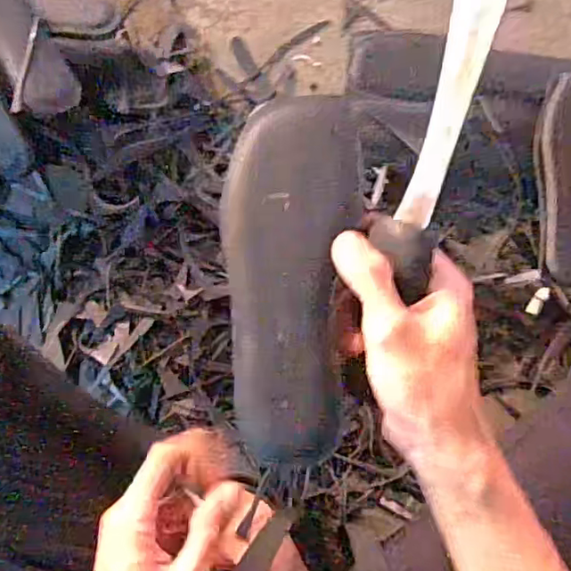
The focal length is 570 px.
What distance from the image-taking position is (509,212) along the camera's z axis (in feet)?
2.31

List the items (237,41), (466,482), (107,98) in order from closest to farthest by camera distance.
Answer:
(466,482) < (107,98) < (237,41)

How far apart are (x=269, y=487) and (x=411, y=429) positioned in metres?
0.23

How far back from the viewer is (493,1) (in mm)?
327

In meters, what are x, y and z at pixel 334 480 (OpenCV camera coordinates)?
(0.037, 0.178, 0.523)

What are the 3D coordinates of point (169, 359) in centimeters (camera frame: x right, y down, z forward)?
(-13.7, 8.6, 62.8)

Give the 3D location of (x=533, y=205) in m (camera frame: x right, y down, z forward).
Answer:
(0.256, -0.084, 0.698)

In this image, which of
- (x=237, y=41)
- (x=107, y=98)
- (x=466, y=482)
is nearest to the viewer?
(x=466, y=482)

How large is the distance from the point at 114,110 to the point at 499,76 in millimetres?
431

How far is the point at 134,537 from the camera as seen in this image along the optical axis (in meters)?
0.32

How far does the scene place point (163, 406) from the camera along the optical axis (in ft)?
2.04

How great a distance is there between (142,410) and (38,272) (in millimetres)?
206

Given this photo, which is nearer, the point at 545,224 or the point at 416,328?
the point at 416,328

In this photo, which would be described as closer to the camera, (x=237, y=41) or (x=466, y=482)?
(x=466, y=482)

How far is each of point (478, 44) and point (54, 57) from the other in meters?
0.48

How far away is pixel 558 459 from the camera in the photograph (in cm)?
66.4

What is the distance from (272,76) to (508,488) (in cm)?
55.7

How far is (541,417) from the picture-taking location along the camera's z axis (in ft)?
2.23

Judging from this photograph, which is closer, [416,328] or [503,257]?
[416,328]

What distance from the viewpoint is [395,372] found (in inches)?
13.17

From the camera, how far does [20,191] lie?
2.015ft

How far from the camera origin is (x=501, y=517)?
13.08 inches

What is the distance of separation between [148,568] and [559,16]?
78.7cm
